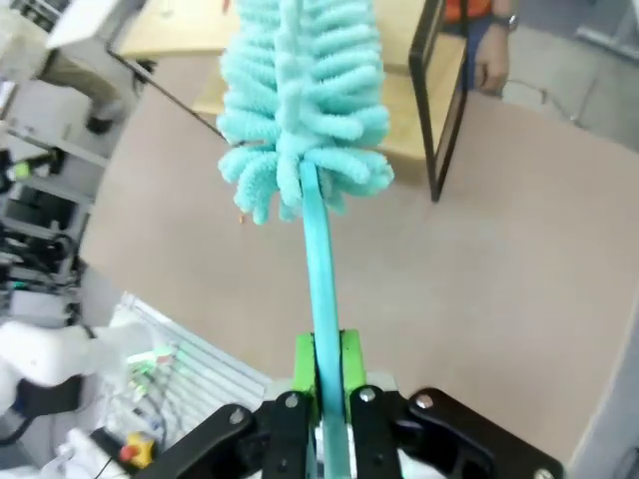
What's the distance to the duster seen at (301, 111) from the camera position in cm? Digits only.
14.1

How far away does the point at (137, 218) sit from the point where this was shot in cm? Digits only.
77.3

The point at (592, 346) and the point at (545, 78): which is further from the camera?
point at (545, 78)

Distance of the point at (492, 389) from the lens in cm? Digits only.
44.6

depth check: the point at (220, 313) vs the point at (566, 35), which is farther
point at (566, 35)

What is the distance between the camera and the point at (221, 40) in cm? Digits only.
29.4

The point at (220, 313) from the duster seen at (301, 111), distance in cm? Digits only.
57.4

